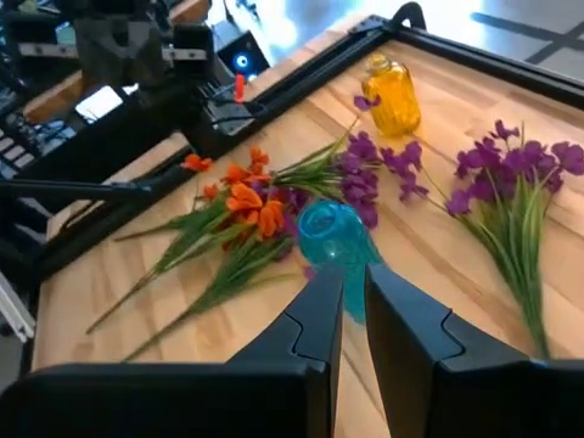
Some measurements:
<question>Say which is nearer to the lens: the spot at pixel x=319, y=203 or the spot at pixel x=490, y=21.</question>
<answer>The spot at pixel x=319, y=203</answer>
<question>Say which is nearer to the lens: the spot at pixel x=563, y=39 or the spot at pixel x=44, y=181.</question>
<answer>The spot at pixel x=44, y=181</answer>
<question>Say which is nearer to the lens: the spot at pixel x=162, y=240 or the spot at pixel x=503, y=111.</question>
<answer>The spot at pixel x=503, y=111</answer>
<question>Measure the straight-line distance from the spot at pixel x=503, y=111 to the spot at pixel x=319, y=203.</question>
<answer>294 mm</answer>
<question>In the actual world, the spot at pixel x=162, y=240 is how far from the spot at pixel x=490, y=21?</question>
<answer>2298 mm</answer>
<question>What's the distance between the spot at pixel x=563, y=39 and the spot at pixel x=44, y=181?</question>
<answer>2170 mm</answer>
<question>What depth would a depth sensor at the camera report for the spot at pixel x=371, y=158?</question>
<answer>497 mm</answer>
